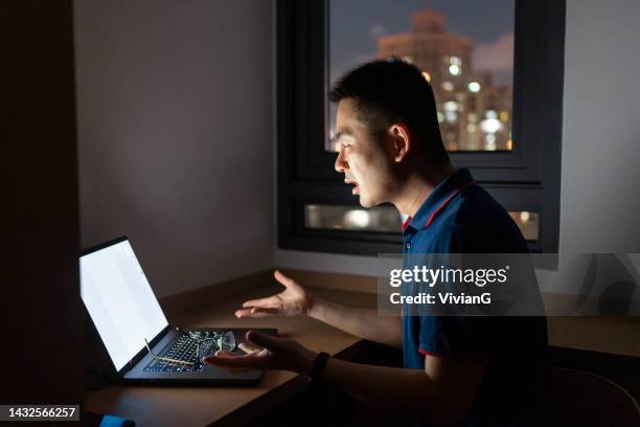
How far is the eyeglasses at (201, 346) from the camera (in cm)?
154.1
